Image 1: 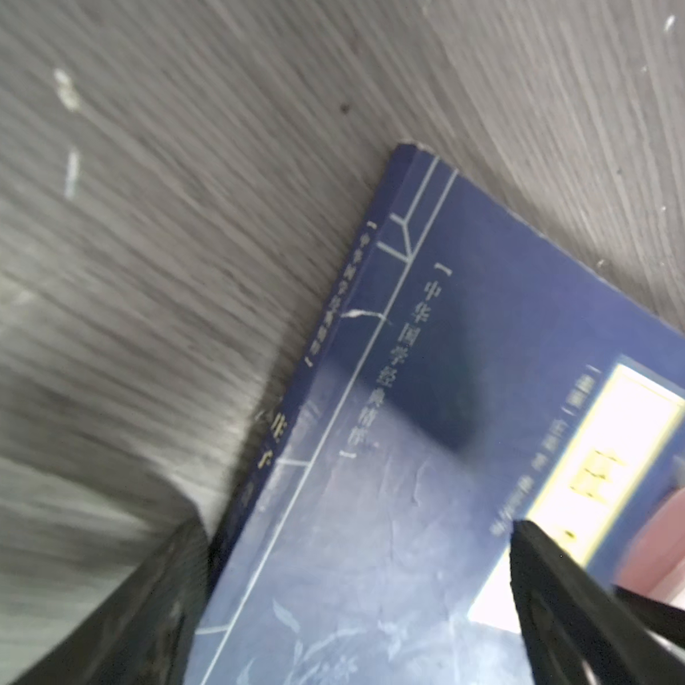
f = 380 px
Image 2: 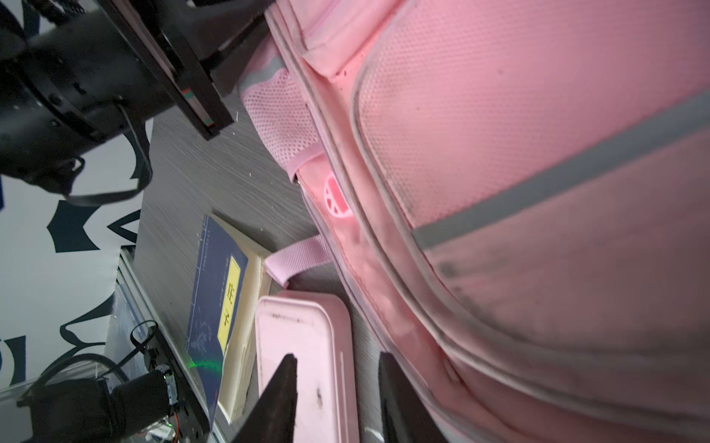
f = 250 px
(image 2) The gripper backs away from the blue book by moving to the right.
